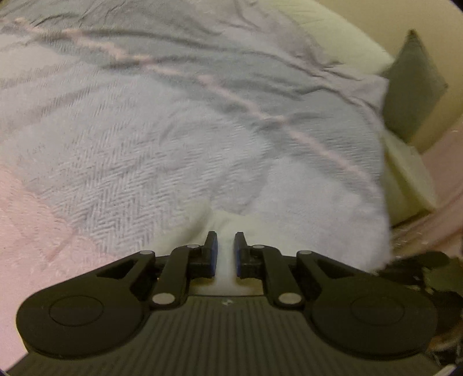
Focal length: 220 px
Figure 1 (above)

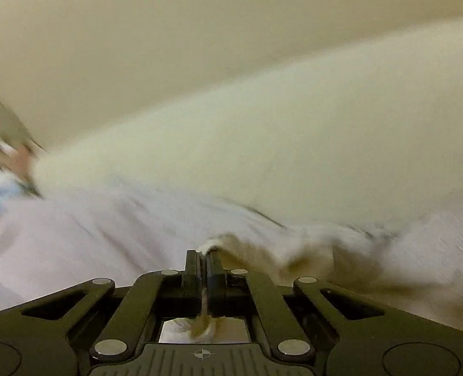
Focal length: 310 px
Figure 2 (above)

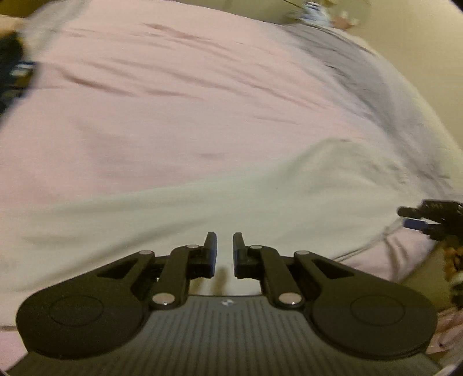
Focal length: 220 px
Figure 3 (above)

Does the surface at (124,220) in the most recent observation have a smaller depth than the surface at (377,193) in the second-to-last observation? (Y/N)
Y.

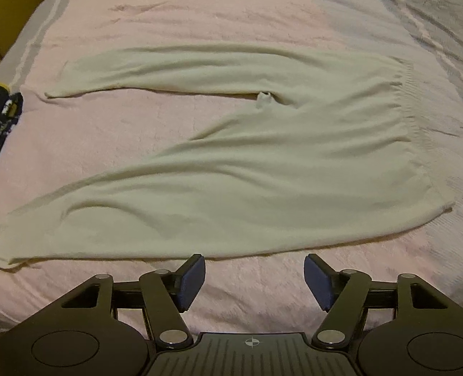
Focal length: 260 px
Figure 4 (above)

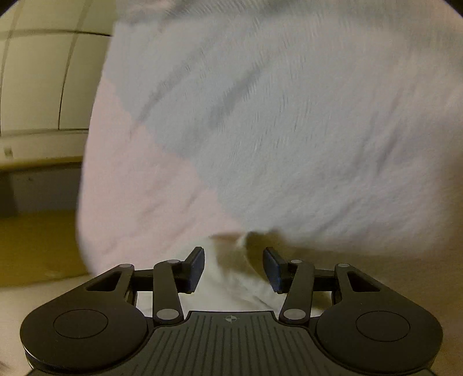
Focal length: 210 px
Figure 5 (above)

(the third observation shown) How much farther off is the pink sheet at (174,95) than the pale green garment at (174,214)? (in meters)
0.129

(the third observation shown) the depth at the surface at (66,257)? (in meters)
0.159

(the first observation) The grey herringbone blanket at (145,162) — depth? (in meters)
0.180

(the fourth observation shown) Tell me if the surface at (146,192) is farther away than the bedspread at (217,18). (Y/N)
N.

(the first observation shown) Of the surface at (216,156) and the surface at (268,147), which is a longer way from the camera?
surface at (268,147)

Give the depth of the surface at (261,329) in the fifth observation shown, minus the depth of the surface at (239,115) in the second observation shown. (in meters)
-0.367

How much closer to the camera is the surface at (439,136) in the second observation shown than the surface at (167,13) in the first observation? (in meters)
0.071

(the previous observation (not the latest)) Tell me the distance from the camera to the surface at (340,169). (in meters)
0.351

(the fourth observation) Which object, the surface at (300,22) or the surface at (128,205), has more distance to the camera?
surface at (300,22)

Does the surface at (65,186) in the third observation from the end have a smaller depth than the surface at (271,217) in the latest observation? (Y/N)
N.

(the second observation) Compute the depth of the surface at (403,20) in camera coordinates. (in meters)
0.290

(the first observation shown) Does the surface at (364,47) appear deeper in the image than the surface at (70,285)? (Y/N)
Y.

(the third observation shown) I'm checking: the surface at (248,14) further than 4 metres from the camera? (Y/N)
N.

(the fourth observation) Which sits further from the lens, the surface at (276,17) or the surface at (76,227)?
surface at (276,17)

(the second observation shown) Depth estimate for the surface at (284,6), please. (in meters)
0.345

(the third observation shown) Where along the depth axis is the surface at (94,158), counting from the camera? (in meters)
0.236

